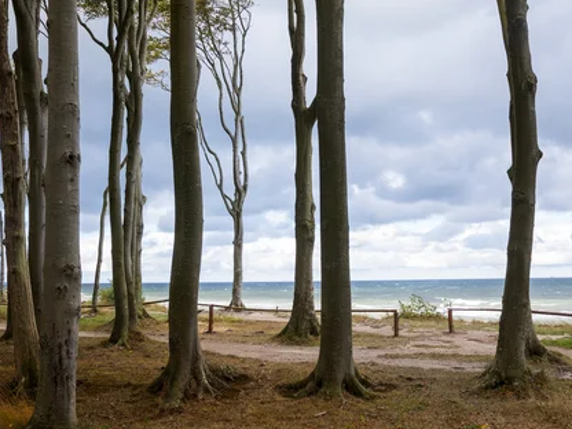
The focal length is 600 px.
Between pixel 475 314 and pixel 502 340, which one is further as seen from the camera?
pixel 475 314

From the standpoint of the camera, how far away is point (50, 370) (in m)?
5.44

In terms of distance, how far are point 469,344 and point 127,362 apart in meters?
8.26

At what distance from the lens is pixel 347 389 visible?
26.4 feet

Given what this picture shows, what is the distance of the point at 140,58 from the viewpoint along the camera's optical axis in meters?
18.1

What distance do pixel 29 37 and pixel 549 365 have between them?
10.5m

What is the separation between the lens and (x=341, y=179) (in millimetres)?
8593

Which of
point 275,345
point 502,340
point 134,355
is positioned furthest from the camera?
point 275,345

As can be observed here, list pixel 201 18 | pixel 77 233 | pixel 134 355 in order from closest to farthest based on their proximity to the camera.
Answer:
pixel 77 233 < pixel 134 355 < pixel 201 18

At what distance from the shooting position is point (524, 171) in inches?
354

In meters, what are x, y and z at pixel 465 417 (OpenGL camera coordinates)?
(2.09, -2.37, -6.97)

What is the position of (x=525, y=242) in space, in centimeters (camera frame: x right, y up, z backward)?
(358, -42, -887)

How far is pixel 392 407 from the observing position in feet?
24.4

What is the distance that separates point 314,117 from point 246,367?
14.8 feet

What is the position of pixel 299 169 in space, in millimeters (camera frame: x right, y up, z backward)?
(346, 1175, -15644)

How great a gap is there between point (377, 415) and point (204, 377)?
2.42 m

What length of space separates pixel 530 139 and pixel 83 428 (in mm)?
7291

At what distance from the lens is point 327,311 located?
837 cm

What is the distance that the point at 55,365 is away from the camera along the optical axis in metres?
5.43

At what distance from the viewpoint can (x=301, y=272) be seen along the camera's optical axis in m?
15.2

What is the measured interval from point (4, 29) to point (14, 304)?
4.42 metres

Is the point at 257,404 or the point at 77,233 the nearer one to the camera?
the point at 77,233

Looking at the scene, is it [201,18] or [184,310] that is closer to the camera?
[184,310]
